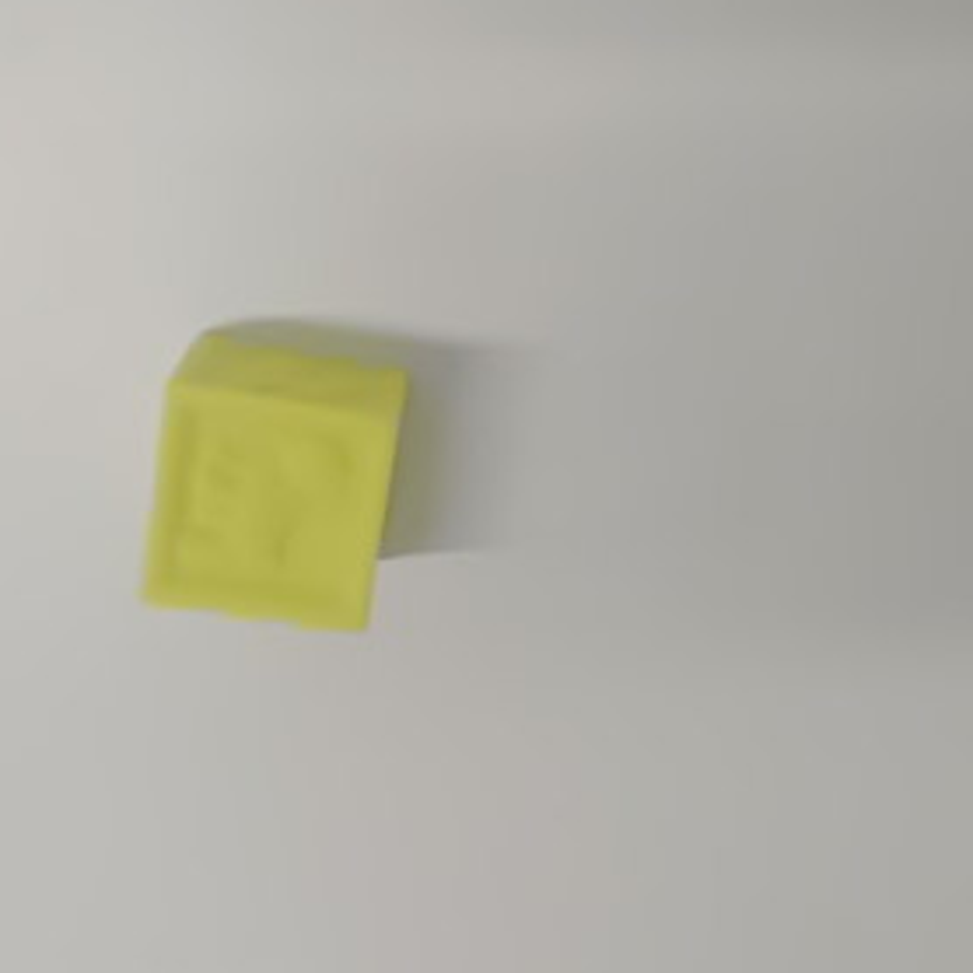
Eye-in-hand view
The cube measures 5 centimetres across.
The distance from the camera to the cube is 41 centimetres.
